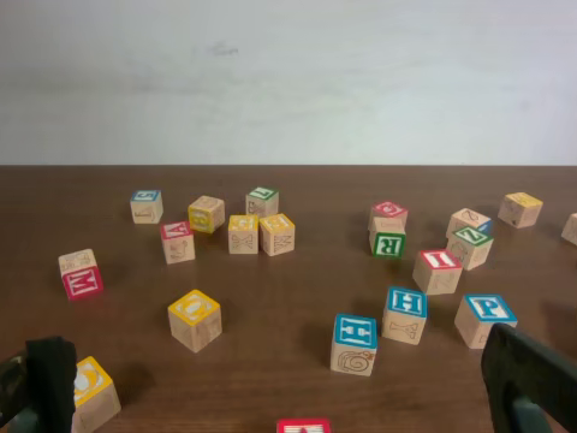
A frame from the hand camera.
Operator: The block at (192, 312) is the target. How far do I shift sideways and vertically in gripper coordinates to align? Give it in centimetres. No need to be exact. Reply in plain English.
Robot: The in-plane displacement from the gripper axis to the block at (192, 312) amounts to 6 centimetres left and 13 centimetres down.
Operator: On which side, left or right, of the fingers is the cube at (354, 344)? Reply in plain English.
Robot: Compared with the jaws, the cube at (354, 344) is off to the right.
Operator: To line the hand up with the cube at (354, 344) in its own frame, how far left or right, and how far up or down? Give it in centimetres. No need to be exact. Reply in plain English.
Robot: To line the gripper up with the cube at (354, 344) in its own frame, it should move 6 centimetres right and 13 centimetres down.
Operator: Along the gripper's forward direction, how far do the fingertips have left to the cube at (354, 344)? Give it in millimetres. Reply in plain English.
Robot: Along the gripper's pointing direction, the cube at (354, 344) lies ahead of the fingertips by 136 millimetres.
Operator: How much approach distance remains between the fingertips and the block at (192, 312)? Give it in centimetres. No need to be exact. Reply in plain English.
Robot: The forward distance from the fingertips along the gripper's axis to the block at (192, 312) is 17 centimetres.
